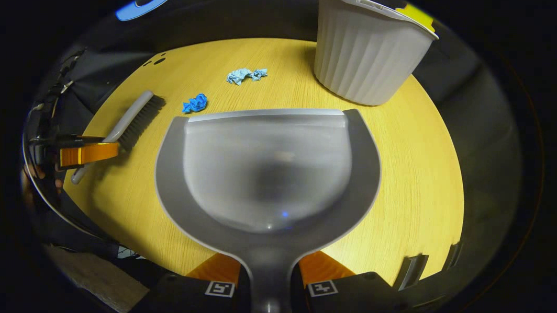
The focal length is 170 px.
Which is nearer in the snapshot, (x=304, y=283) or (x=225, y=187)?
(x=304, y=283)

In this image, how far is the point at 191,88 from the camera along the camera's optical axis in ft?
1.046

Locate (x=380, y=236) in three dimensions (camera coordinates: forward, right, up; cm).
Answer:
(18.3, 15.3, -12.8)

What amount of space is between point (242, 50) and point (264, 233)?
0.529 m

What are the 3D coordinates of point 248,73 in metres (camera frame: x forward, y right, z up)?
(0.308, -0.059, 0.200)

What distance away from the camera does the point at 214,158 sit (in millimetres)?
164

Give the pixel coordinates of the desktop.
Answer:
[418, 184]

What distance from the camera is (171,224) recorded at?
7.36 inches

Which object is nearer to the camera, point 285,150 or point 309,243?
point 309,243

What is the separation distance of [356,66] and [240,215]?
0.285 m

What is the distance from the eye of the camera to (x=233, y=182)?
0.156 metres

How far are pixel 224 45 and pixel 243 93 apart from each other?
1.160ft

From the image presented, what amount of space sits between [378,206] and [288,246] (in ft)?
0.555

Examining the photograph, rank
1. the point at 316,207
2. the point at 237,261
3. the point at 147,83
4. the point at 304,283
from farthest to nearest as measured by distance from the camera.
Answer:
the point at 147,83
the point at 316,207
the point at 237,261
the point at 304,283

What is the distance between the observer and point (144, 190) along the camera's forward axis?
20.8 cm

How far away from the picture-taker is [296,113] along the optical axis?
0.548 ft

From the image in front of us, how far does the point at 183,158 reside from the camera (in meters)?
0.160

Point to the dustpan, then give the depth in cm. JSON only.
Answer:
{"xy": [266, 169], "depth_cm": 16.1}

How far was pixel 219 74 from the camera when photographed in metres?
0.338
